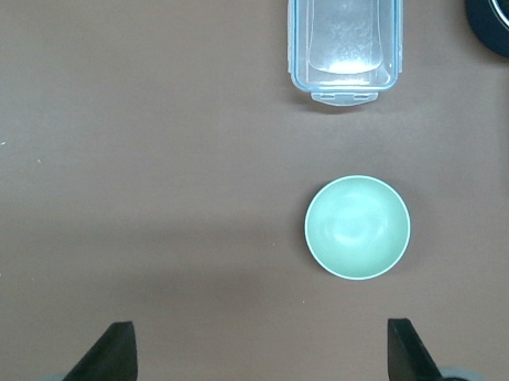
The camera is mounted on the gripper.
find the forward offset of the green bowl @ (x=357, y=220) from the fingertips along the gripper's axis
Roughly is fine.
412 millimeters

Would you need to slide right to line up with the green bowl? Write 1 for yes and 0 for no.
1

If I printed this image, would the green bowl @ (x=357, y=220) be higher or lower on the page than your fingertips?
higher

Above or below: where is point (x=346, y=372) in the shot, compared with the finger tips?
below

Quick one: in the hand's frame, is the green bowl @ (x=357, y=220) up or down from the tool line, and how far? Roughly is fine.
down 54 millimeters

